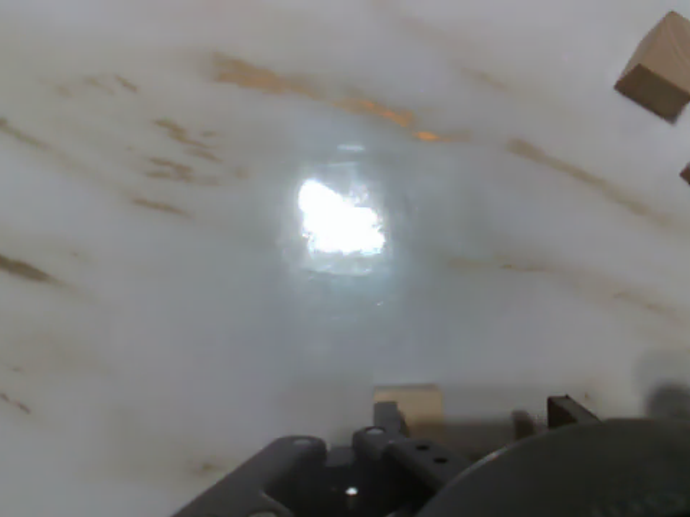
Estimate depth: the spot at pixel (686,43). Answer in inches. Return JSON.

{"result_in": 11.1}

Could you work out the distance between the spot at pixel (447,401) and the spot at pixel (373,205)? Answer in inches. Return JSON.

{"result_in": 3.9}

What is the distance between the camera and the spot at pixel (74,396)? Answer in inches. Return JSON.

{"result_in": 12.4}

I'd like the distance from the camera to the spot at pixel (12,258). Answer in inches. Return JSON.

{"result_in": 12.7}

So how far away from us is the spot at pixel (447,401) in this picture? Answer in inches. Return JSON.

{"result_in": 12.0}

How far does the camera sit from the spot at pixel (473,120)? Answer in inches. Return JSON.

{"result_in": 12.4}

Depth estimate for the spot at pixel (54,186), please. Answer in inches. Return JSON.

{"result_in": 12.8}

